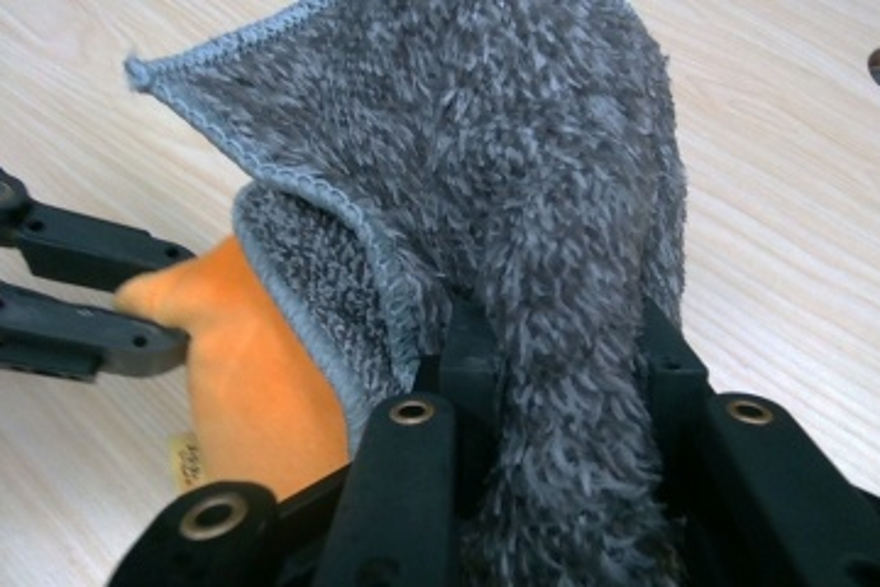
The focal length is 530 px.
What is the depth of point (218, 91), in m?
0.109
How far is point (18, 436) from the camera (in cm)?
18.9
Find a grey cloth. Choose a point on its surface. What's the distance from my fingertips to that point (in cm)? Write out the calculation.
Where the fingertips would meet: at (546, 334), depth ≈ 11.2 cm
Grey cloth: at (499, 160), depth ≈ 9.4 cm
Ahead = object depth − fingertip depth = 9.4 − 11.2 = -1.8 cm
Right of the fingertips ≈ -1.0 cm
Down from the fingertips ≈ -3.2 cm
Distance = √(ahead² + right² + down²) = √((-1.8)² + (-1.0)² + (-3.2)²) = 3.8 cm
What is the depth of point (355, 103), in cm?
11.2
